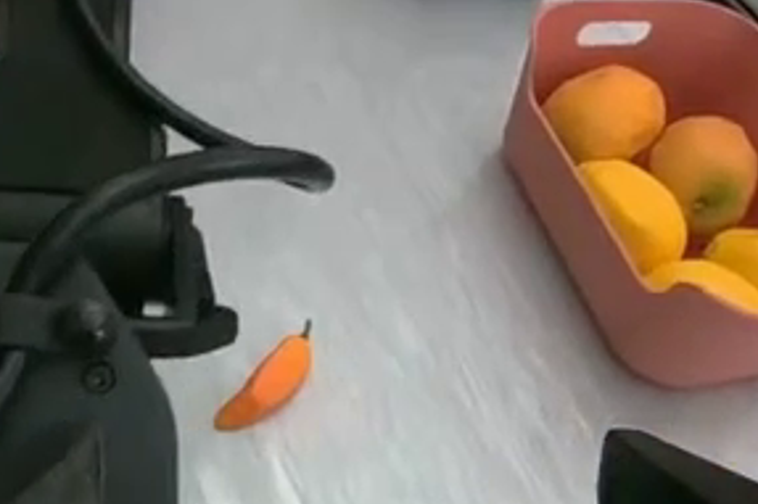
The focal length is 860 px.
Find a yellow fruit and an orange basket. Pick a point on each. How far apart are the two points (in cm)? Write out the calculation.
Yellow fruit: pixel (603, 109), depth ≈ 44.4 cm
Orange basket: pixel (685, 341), depth ≈ 37.0 cm
Difference across the image ≈ 11.8 cm
Depth difference = 44.4 − 37.0 = 7.4 cm
Distance = √(difference across the image² + depth difference²) = √(11.8² + 7.4²) = 13.9 cm
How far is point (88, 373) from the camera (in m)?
0.176
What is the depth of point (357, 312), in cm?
40.1
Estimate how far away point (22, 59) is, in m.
0.236
